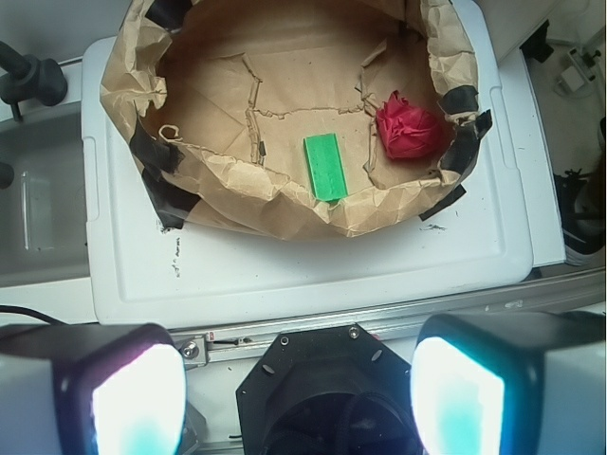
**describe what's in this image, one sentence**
A wrist camera view of a brown paper container with black tape on its rim, sitting on a white plastic surface with a green block and a crumpled red item inside.

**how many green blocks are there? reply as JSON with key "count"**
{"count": 1}

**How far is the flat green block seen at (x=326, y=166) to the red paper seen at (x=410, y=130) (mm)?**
Roughly 76mm

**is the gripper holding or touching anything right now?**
No, the gripper is empty and not touching anything.

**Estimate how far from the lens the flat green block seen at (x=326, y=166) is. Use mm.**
Roughly 285mm

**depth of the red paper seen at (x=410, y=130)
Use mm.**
Roughly 247mm

